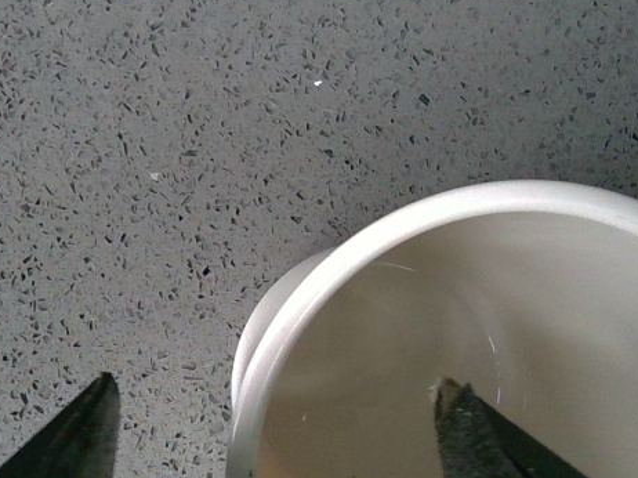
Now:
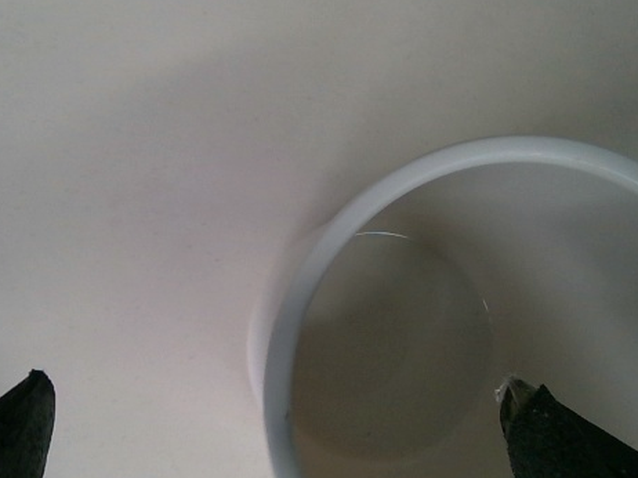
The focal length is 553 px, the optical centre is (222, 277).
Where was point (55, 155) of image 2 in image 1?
out of view
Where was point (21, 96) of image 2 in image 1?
out of view
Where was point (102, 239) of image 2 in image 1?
out of view
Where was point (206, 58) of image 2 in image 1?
out of view
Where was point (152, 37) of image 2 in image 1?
out of view
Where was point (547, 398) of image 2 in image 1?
on the gripper
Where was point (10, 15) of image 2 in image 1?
out of view
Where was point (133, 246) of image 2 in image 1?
out of view
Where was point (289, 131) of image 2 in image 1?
out of view
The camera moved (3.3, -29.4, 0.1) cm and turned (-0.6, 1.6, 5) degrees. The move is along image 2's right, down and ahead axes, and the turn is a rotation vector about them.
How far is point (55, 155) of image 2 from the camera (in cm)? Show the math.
In image 1: out of view, so can't triangulate
Depth ≈ 18.1 cm
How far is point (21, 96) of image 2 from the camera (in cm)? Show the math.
In image 1: out of view, so can't triangulate
Depth ≈ 18.2 cm
